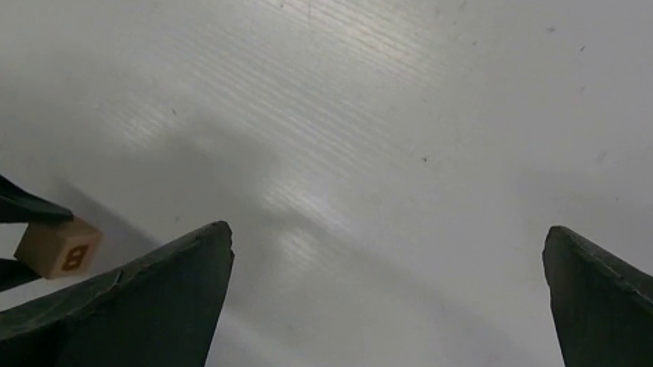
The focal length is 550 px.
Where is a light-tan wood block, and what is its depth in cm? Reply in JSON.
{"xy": [59, 249], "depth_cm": 32.5}
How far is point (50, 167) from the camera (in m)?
0.363
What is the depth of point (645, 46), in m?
0.292
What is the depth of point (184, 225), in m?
0.343
